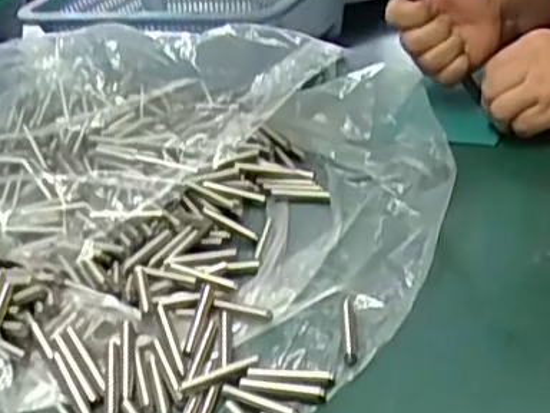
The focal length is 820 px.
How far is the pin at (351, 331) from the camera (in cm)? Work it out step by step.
Opposite edges: (348, 296), (351, 366)
True size ≈ 4.0 cm
Size in pixels = sqrt((351 - 348)^2 + (366 - 296)^2) = 70 px
Depth = focal length * true size / size in pixels = 820 * 4.0 / 70 = 46.9 cm
